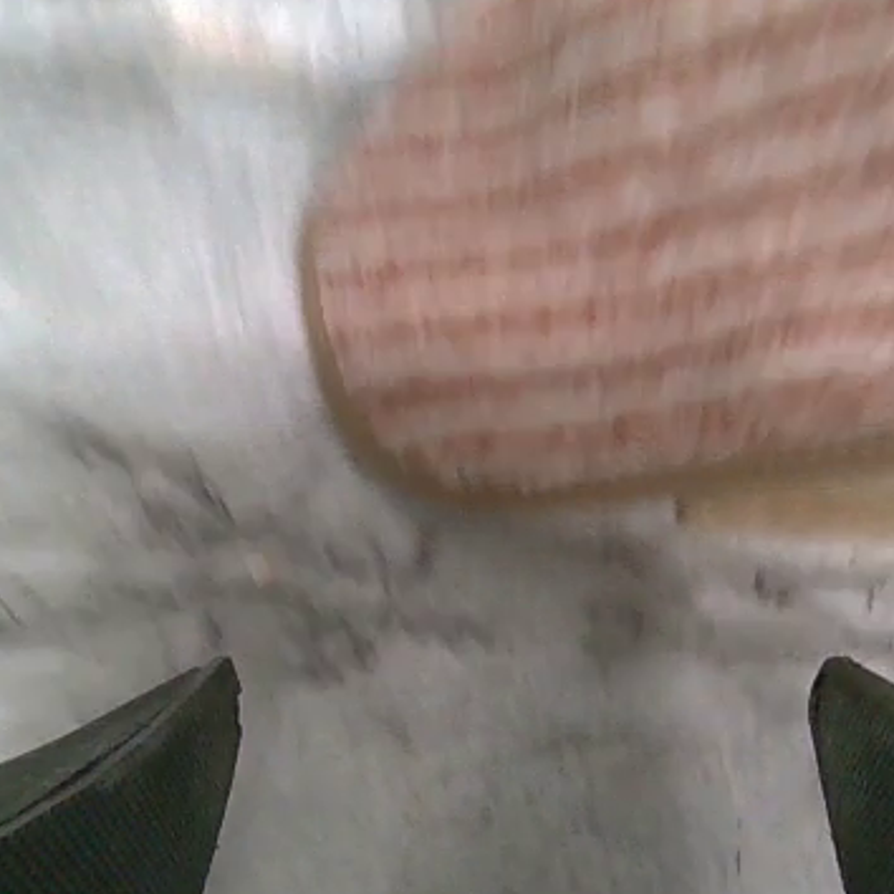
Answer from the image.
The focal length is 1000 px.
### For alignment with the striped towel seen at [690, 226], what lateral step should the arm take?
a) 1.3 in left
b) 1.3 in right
b

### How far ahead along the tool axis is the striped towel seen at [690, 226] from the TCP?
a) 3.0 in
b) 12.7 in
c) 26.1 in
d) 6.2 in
a

